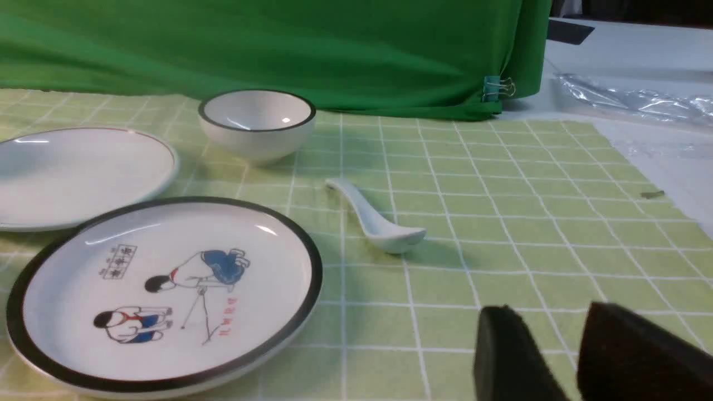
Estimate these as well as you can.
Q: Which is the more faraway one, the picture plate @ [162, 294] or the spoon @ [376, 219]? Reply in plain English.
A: Checking the picture plate @ [162, 294] against the spoon @ [376, 219], the farther from the camera turns out to be the spoon.
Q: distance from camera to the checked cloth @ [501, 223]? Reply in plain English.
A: From the viewpoint of this photo, the checked cloth @ [501, 223] is 436 millimetres away.
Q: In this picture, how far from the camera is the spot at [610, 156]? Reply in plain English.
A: The camera sees the spot at [610, 156] at a depth of 558 millimetres.
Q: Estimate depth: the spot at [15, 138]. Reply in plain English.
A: The camera's distance to the spot at [15, 138] comes out to 473 millimetres.
